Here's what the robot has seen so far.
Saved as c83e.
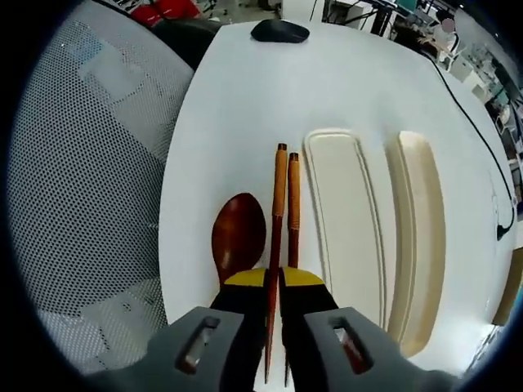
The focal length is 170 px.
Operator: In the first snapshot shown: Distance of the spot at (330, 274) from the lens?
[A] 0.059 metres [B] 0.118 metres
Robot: B
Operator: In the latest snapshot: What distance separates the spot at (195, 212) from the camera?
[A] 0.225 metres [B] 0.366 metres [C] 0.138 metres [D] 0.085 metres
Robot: C
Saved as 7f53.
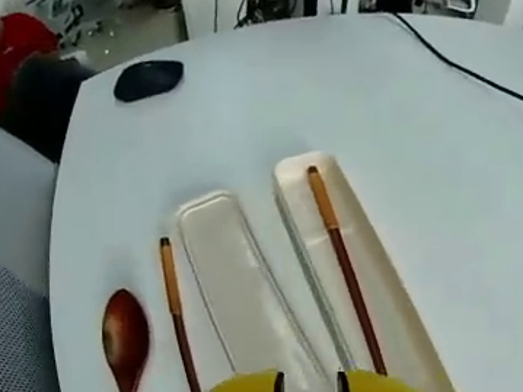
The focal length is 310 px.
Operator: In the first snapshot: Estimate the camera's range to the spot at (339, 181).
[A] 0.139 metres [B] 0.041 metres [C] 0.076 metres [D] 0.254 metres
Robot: A
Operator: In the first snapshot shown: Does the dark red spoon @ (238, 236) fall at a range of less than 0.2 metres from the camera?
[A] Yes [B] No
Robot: A
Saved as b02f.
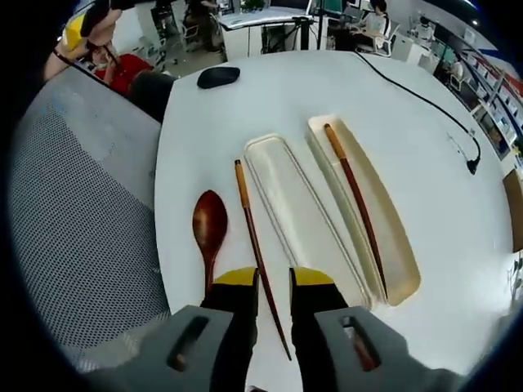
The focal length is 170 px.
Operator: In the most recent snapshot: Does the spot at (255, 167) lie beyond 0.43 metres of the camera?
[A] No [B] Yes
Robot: A
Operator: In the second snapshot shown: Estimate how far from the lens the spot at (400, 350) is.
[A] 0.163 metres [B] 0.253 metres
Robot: A
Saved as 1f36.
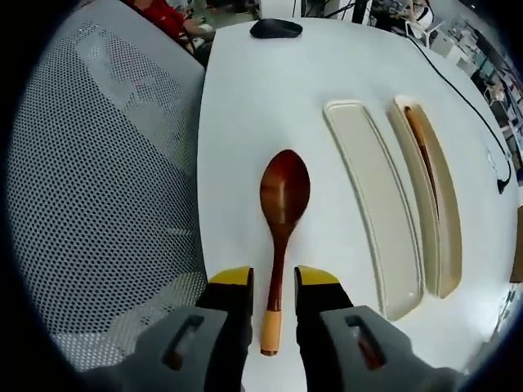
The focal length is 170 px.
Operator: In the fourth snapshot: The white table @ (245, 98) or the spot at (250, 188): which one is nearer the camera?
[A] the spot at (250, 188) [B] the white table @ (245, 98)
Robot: A
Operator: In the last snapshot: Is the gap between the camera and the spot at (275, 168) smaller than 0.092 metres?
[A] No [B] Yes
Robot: A
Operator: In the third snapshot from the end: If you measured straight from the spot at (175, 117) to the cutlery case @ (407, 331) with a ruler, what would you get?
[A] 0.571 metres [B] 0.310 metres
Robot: B
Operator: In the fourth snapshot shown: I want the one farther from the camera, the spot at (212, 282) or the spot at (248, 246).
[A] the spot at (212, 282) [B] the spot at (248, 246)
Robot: B
